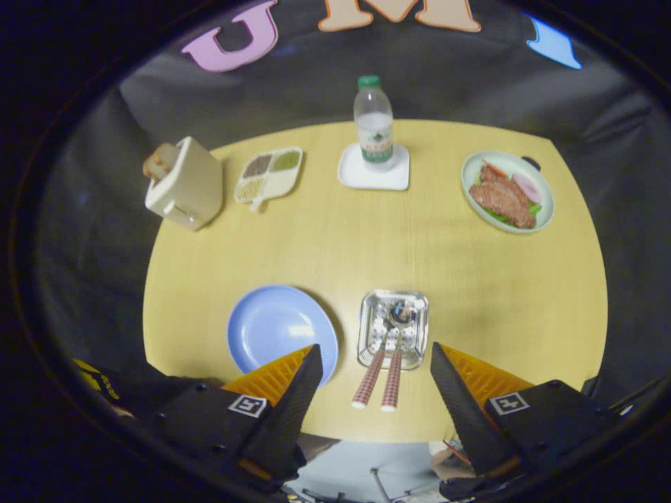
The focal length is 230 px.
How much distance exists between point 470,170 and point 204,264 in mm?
605

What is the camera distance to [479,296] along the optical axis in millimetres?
297

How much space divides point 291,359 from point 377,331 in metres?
0.210

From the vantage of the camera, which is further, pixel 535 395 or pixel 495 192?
pixel 495 192

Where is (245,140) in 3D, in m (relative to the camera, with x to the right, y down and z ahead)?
(-0.303, -0.396, 0.606)

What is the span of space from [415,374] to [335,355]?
0.127m

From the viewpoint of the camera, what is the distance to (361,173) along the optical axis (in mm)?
429

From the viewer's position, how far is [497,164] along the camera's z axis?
35.4 cm

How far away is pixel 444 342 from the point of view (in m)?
0.289

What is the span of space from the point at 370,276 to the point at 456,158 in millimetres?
334

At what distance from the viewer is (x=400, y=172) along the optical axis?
0.406 meters

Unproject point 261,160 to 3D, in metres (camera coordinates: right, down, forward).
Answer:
(-0.194, -0.254, 0.505)

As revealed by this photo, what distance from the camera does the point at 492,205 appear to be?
0.315m

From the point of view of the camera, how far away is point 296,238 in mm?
419

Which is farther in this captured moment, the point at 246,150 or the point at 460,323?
the point at 246,150

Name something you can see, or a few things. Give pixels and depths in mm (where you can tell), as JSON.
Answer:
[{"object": "square black-and-white marker tag", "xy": [247, 405], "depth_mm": 64}, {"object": "water bottle", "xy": [374, 123]}, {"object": "table", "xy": [377, 237], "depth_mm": 377}, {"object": "wire cutlery holder", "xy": [393, 328]}]

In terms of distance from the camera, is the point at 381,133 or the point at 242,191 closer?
the point at 381,133

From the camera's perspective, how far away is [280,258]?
413mm
